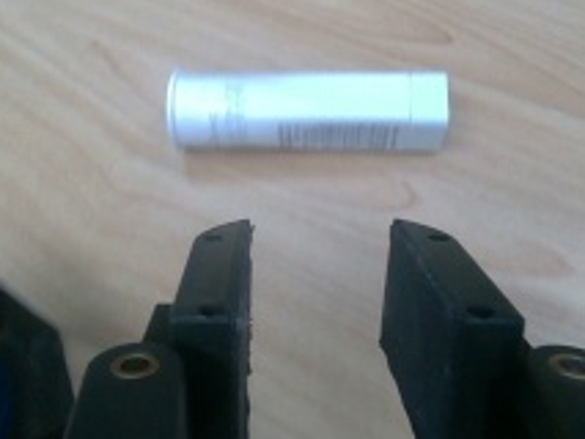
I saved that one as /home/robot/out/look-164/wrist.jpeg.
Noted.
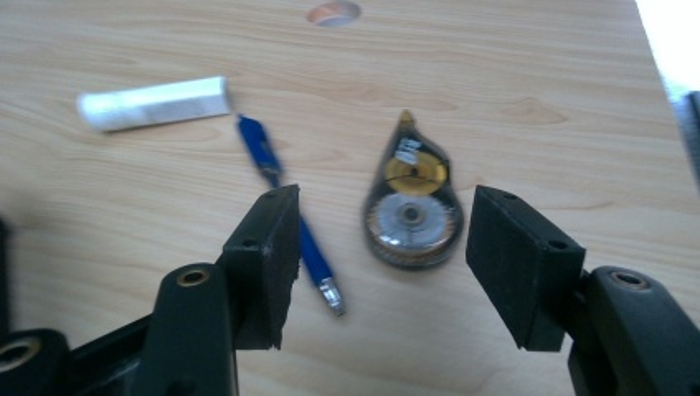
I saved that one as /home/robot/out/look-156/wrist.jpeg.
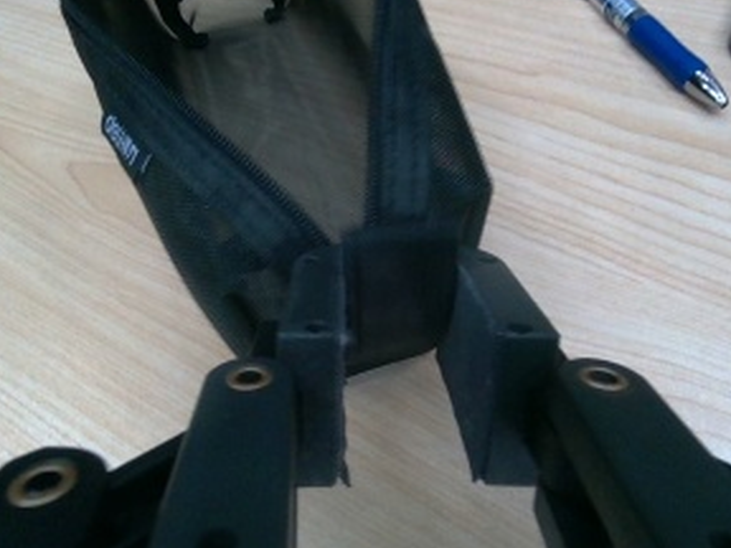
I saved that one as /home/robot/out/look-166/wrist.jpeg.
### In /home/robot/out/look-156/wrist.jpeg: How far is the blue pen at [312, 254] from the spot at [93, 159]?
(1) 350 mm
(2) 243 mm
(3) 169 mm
(3)

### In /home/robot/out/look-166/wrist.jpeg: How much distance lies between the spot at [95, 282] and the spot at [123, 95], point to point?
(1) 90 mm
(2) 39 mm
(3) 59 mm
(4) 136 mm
(1)

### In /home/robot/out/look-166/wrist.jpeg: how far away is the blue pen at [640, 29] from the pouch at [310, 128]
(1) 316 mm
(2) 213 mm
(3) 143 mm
(3)

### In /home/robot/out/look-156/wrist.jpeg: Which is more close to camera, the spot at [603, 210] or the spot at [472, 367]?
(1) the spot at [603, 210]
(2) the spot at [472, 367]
(2)

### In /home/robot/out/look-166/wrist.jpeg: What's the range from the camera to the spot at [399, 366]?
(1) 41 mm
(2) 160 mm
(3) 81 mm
(2)

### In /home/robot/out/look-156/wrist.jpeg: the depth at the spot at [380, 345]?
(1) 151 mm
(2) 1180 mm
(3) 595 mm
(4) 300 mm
(1)

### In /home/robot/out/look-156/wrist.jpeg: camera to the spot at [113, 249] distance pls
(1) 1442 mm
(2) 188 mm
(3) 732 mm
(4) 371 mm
(2)

